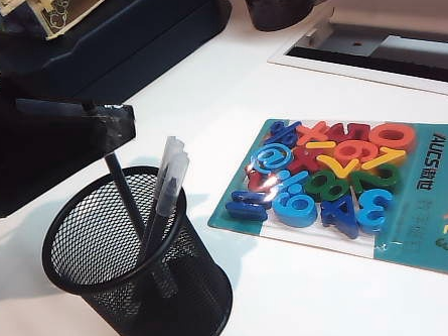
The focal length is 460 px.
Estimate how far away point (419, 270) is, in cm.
27.7
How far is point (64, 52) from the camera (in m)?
0.498
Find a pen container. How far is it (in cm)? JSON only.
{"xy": [165, 302], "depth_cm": 26.0}
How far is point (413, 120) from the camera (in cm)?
36.1
